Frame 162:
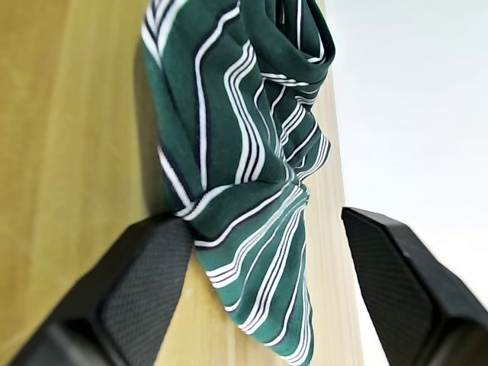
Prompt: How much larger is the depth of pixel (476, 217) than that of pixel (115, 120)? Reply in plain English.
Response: Pixel (476, 217) is farther by 36 centimetres.

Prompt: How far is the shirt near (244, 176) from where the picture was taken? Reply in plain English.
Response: I'd estimate 10 centimetres.

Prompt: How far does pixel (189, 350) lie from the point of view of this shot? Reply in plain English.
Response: About 10 centimetres.

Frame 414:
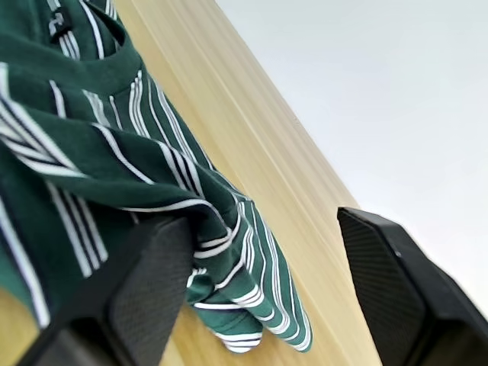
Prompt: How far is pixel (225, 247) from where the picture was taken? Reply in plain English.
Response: 9 centimetres from the camera.

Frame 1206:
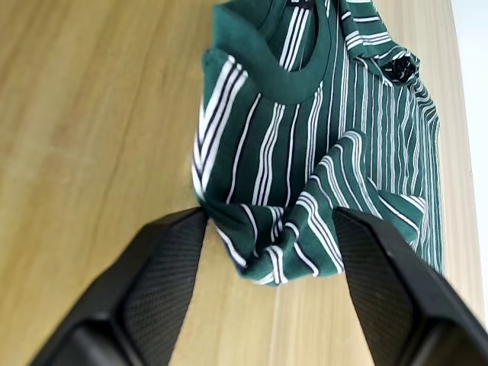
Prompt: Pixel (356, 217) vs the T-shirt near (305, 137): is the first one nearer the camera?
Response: Yep

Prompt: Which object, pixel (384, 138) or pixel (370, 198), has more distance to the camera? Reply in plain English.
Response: I'd go with pixel (384, 138).

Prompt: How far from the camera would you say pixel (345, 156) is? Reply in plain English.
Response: It's about 18 centimetres away.

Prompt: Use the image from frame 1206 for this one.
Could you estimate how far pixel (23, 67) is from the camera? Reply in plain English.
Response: About 9 centimetres.

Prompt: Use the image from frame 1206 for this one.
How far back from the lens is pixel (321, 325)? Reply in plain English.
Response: 18 centimetres from the camera.

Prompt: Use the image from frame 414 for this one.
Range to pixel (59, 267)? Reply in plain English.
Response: About 9 centimetres.

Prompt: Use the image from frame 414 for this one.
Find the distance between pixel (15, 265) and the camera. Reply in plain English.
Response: Looks like 9 centimetres.

